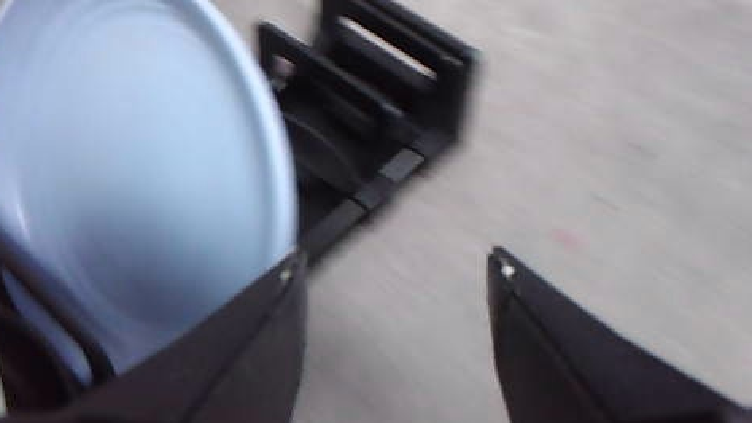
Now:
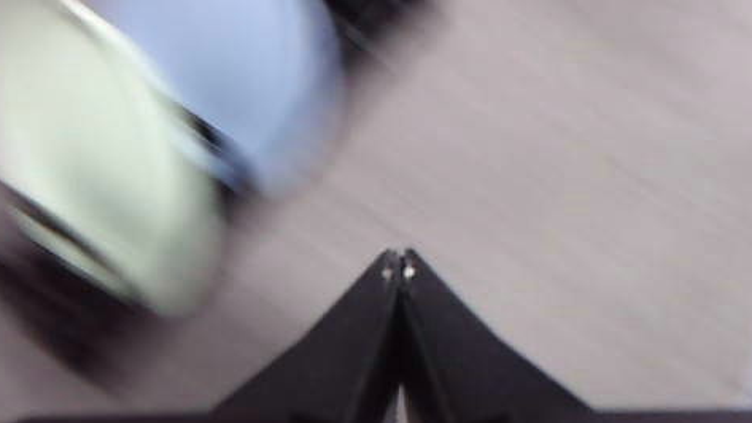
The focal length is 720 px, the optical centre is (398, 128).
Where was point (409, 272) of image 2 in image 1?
on the gripper
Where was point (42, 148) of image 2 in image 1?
out of view
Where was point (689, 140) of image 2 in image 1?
out of view
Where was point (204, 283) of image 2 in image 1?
out of view
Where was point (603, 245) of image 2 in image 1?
out of view
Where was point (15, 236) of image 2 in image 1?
out of view
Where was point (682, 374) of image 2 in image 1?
out of view
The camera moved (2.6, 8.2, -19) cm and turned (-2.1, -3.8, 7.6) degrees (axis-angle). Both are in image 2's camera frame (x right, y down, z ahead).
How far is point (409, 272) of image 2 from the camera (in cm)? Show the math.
Match in image 1: it moves with the camera, so can't triangulate
Depth by eye: about 11.8 cm
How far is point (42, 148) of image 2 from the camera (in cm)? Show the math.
Match in image 1: out of view, so can't triangulate
Depth by eye: about 49.9 cm
